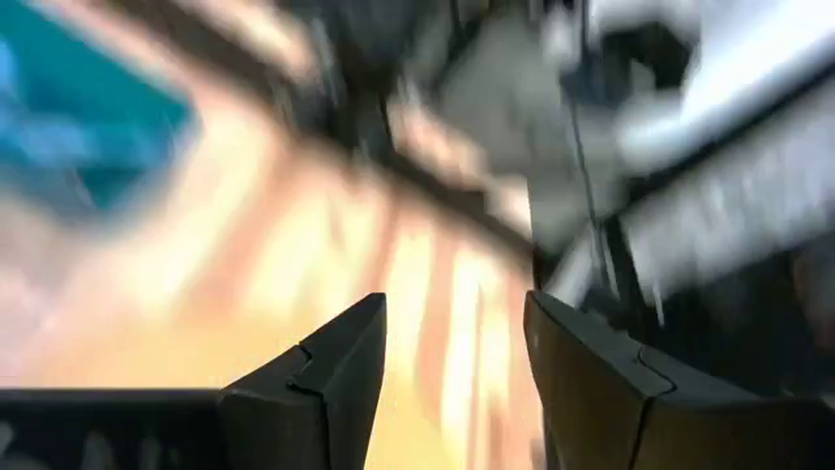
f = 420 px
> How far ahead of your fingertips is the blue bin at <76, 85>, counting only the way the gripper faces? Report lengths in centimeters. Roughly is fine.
29
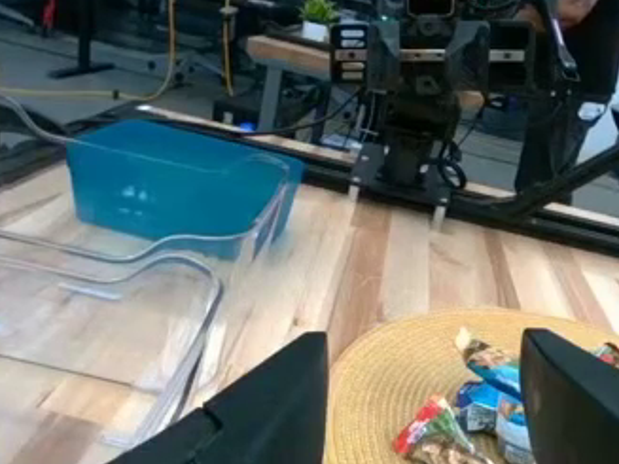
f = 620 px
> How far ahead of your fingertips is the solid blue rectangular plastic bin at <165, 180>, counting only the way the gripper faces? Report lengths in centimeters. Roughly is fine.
38
